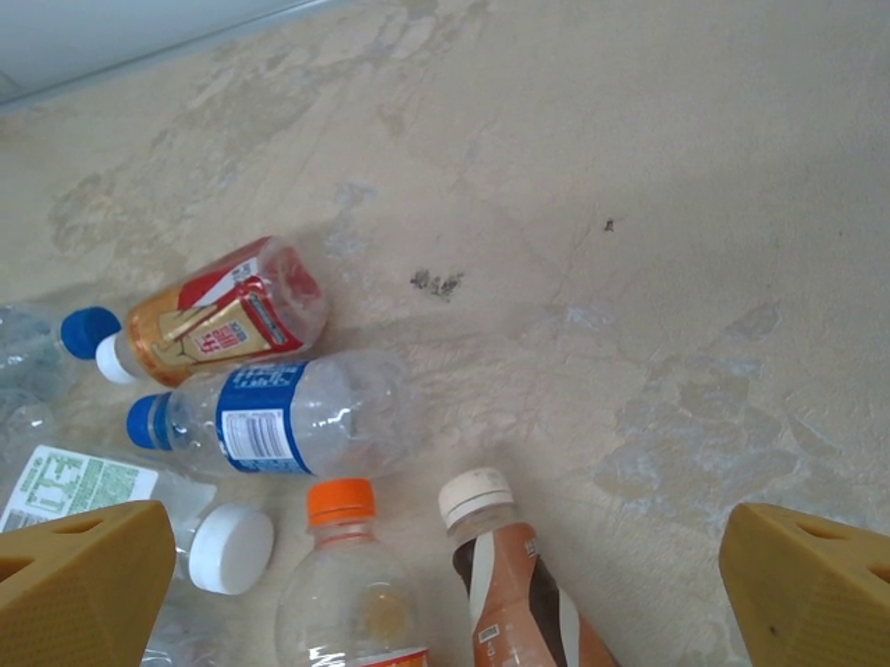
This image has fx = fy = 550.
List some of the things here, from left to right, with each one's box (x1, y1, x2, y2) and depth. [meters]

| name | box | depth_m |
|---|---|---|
| clear bottle blue cap | [60, 307, 121, 360] | 0.334 |
| clear bottle white cap | [96, 332, 139, 385] | 0.315 |
| red and orange bottle | [96, 236, 328, 386] | 0.273 |
| clear bottle blue cap | [127, 392, 171, 450] | 0.282 |
| clear bottle white cap | [188, 504, 274, 595] | 0.251 |
| clear bottle orange cap | [306, 478, 375, 527] | 0.237 |
| clear bottle white cap | [438, 468, 513, 528] | 0.233 |
| brown plastic bottle | [439, 468, 619, 667] | 0.197 |

